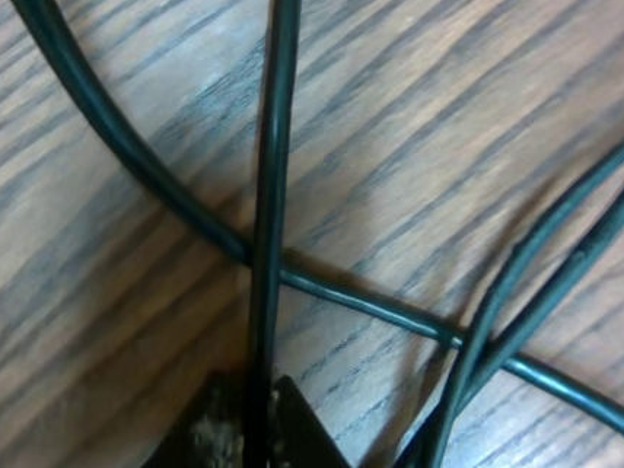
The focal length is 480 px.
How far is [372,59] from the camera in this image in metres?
0.094

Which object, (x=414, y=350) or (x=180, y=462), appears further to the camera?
(x=414, y=350)

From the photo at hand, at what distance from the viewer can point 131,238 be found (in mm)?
90

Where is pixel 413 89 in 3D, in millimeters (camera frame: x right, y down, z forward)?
(20, -29, 96)

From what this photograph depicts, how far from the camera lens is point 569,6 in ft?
0.328

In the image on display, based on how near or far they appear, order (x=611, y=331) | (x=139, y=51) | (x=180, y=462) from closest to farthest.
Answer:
1. (x=180, y=462)
2. (x=139, y=51)
3. (x=611, y=331)

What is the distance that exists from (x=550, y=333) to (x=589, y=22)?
0.064 metres

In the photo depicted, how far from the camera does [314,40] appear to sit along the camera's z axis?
0.302 feet

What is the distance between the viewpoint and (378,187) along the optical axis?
0.097 metres

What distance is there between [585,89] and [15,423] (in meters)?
0.135

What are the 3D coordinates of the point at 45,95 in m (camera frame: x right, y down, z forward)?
(-0.051, -0.027, 0.084)

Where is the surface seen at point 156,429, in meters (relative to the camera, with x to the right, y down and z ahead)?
(-0.032, 0.040, 0.095)

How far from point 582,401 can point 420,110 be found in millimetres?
71

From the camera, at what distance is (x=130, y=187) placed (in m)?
0.089

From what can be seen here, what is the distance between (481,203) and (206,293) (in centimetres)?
5.9

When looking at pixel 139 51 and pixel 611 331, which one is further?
pixel 611 331

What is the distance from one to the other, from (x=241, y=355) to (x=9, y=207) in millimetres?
54

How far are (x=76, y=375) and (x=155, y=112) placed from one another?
0.055m

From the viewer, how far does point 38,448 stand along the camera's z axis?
91mm

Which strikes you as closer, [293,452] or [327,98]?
[293,452]

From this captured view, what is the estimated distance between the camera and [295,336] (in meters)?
0.098

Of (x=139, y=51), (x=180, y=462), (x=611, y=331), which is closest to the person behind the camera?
(x=180, y=462)

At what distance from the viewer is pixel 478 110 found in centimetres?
9.9
